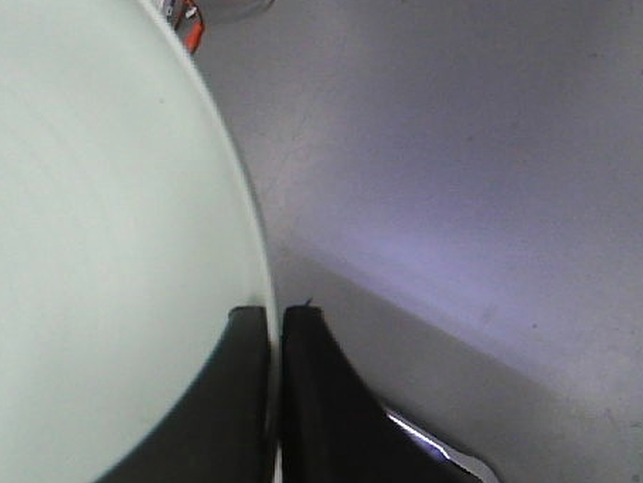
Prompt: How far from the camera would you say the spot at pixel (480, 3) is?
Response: 117.9 cm

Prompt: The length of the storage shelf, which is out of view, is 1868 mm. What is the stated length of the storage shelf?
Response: 1868 mm

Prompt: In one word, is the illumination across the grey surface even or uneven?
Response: Uneven

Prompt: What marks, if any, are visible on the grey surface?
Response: Small dark specks and faint scuffs

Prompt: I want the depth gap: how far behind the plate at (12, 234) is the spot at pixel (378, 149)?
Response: 106.5 cm

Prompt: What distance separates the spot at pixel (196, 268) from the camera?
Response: 14.0 cm

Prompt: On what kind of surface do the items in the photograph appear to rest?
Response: They appear to rest on a smooth, flat grey surface.

